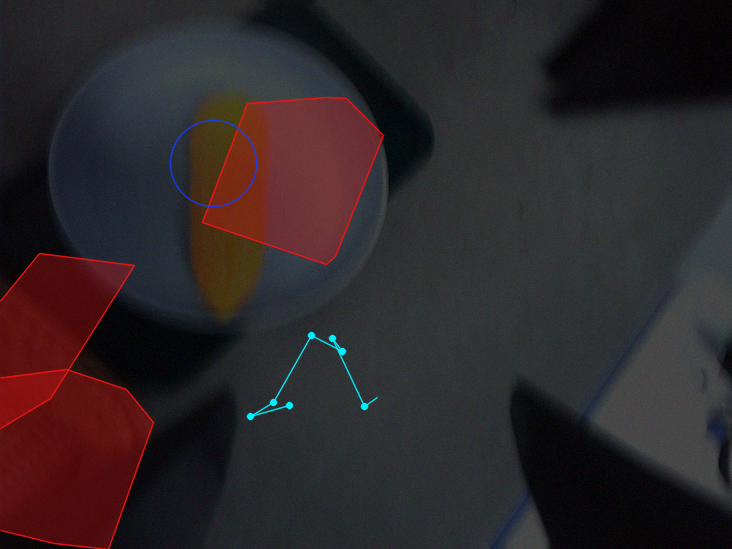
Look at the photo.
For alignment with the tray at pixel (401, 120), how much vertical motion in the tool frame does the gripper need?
up 4.3 cm

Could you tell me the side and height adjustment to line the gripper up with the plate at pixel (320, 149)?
left 3.9 cm and up 2.6 cm

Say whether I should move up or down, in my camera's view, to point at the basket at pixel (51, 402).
down

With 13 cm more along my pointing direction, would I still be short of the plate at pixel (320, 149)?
yep

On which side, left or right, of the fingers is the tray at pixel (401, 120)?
right

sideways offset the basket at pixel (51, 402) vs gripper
left 16.6 cm

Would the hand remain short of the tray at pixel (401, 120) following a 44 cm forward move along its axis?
nope

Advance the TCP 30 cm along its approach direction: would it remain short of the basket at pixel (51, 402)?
nope

